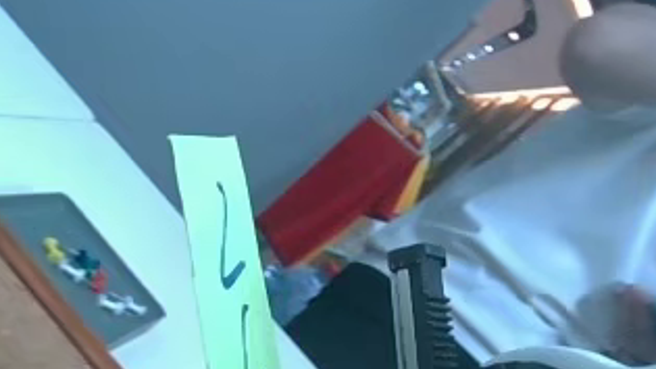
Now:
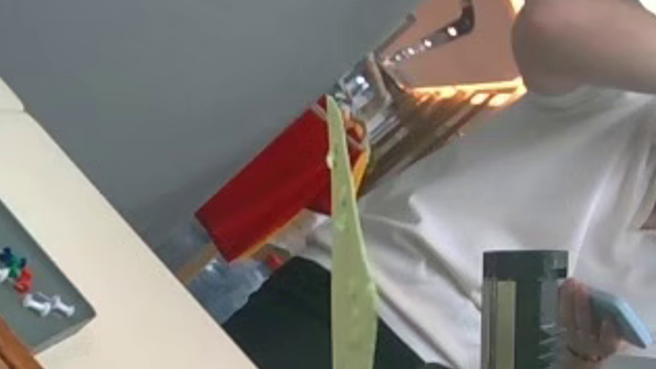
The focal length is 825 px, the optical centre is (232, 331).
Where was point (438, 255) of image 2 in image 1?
[497, 260]
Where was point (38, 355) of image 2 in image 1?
[113, 351]
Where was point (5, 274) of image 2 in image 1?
[81, 274]
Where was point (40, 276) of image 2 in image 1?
[113, 277]
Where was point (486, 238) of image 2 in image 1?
[544, 245]
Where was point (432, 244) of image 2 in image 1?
[491, 250]
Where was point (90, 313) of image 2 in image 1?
[160, 313]
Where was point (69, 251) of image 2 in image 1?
[139, 254]
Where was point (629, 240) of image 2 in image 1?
out of view
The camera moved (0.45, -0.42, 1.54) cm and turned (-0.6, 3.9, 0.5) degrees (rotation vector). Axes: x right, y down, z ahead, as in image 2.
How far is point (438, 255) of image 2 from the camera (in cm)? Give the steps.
Same point in image 1: (497, 260)
Lens distortion: small
Without the rotation = (497, 260) rotated by (0.6, -3.9, -0.5) degrees = (436, 251)
Parallax in y = 251 - 255 = -4 px, too small to triangulate
Depth ≈ 95.0 cm
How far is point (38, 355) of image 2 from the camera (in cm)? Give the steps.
Same point in image 1: (113, 351)
Lens distortion: small
Without the rotation = (113, 351) rotated by (0.6, -3.9, -0.5) degrees = (55, 344)
Parallax in x = 55 - 38 = 17 px
Pixels from centre = 55 - 232 = -177 px
Depth = (focal length × move right - pixels from centre × move ahead) / parallax = (825 × 0.45 - (-177) × 1.54) / 17 = (371.25 - (-272.58)) / 17 = 643.83 / 17 = 37.9 cm
